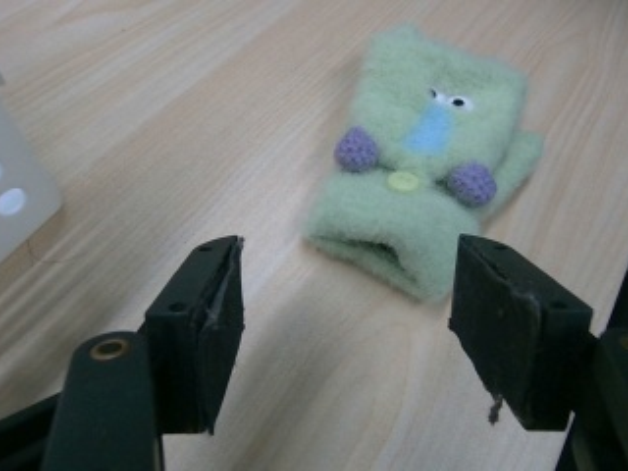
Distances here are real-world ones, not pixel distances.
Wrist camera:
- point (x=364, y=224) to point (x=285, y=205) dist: 0.04 meters
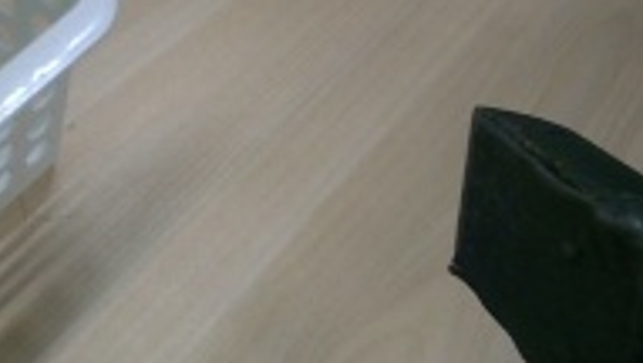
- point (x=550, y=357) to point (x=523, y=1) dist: 0.29 meters
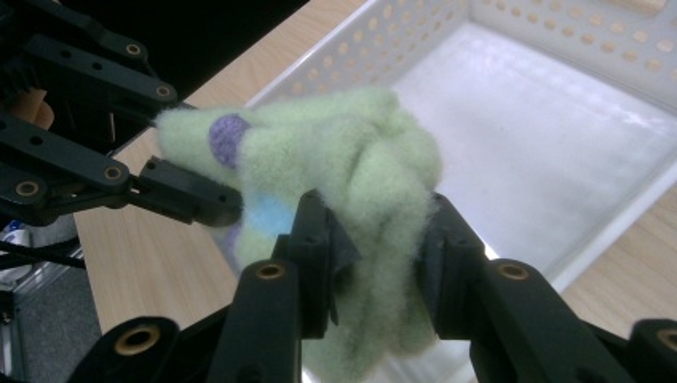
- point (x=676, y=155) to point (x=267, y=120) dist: 0.26 meters
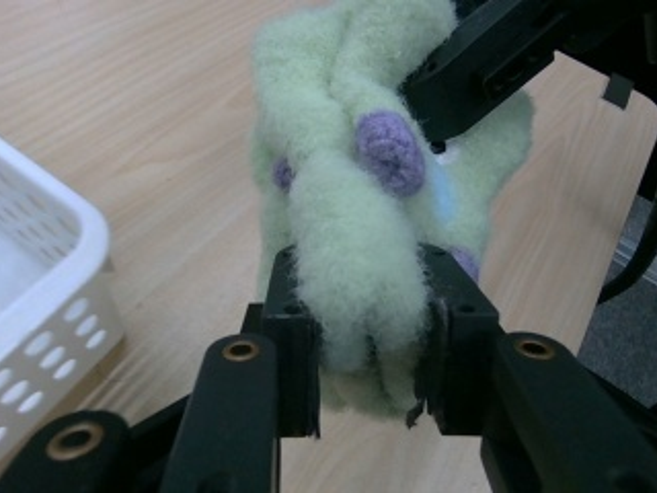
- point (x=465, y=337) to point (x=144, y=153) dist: 0.24 meters
